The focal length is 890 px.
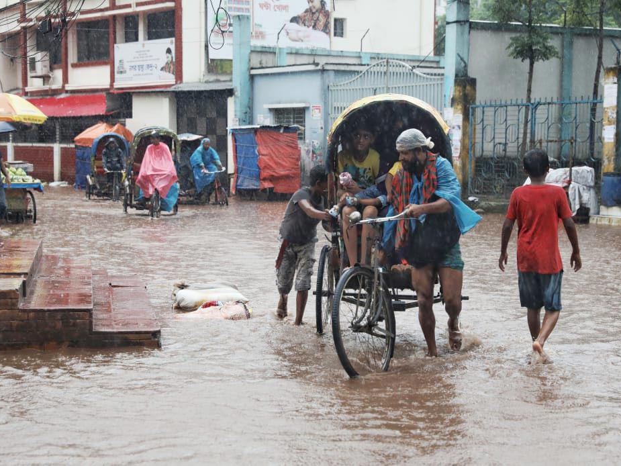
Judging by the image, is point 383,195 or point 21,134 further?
point 21,134

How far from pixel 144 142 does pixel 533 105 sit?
30.1 ft

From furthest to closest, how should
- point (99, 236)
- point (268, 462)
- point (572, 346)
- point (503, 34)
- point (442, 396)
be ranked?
1. point (503, 34)
2. point (99, 236)
3. point (572, 346)
4. point (442, 396)
5. point (268, 462)

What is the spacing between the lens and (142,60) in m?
31.9

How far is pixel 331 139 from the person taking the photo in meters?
7.16

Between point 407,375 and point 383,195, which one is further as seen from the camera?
point 383,195

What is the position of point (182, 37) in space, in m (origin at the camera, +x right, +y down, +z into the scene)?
(-4.38, -6.71, 30.41)

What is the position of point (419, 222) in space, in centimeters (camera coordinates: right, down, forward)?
(76, -7, 617)

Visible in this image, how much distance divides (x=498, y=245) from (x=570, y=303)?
512 centimetres

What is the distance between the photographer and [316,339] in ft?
22.7

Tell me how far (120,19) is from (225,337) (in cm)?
2802

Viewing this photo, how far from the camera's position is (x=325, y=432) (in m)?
4.54

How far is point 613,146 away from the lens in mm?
17712

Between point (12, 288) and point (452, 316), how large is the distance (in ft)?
10.4

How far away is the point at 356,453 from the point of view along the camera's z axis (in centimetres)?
420

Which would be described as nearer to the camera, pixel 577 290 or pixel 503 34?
pixel 577 290

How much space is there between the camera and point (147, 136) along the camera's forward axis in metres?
21.6

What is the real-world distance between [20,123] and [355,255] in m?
11.9

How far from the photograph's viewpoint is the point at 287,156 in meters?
24.4

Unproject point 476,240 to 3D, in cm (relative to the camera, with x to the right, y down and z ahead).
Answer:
(267, 12, 1421)

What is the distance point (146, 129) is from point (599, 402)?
17.1m

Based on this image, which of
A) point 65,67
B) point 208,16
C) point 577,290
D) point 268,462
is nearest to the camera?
point 268,462

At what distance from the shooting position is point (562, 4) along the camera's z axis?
23.2m
